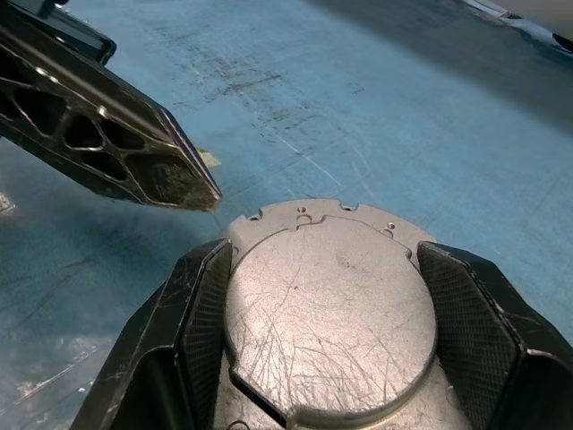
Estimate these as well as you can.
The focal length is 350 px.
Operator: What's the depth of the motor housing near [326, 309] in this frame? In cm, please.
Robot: The camera is 8.8cm from the motor housing near [326, 309].
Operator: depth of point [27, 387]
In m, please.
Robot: The camera is 0.111m from point [27, 387].
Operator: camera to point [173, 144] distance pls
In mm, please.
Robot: That's 85mm.
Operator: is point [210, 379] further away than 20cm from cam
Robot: no
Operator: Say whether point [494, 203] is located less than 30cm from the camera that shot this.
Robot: yes
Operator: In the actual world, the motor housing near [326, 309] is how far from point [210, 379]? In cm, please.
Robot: 3.1cm
